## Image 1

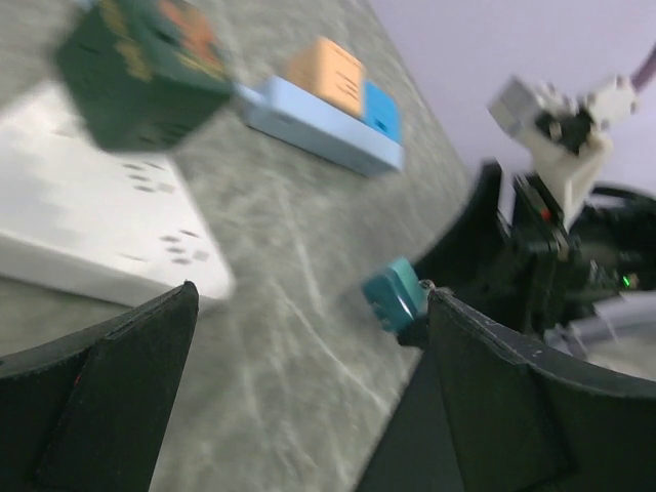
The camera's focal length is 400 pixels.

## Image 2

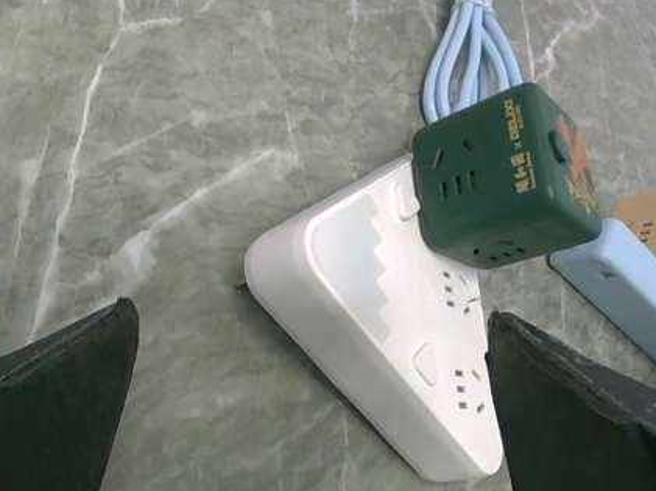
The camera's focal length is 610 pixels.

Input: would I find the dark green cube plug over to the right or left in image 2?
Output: right
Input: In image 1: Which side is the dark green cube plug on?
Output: left
